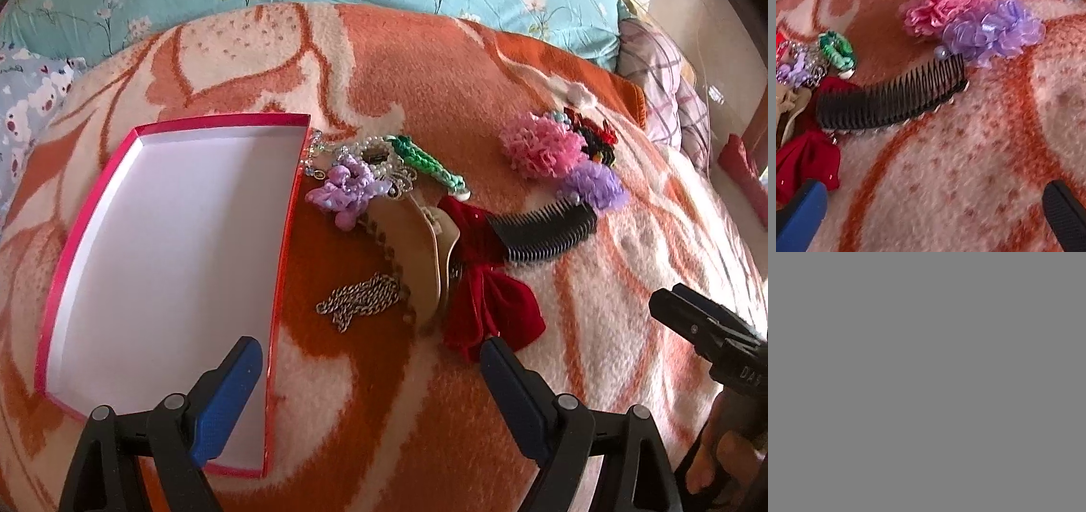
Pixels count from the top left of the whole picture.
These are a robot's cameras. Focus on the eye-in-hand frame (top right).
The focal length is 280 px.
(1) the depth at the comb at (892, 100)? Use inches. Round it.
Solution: 9 in.
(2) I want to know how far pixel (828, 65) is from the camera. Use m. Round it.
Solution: 0.31 m.
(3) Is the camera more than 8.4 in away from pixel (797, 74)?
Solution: Yes.
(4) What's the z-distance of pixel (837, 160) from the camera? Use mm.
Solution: 209 mm.
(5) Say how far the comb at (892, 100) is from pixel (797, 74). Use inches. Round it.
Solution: 6 in.
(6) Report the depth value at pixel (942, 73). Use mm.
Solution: 212 mm.
